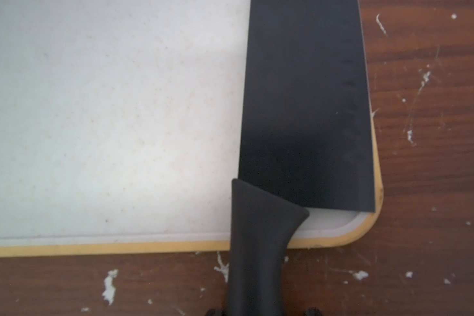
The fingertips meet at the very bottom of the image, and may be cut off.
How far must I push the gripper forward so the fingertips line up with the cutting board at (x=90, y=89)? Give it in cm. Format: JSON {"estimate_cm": 7.5}
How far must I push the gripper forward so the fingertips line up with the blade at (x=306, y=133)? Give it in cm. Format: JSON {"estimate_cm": 5.1}
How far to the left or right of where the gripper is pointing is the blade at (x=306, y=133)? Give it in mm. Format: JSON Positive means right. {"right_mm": 26}
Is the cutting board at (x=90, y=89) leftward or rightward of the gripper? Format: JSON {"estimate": "left"}
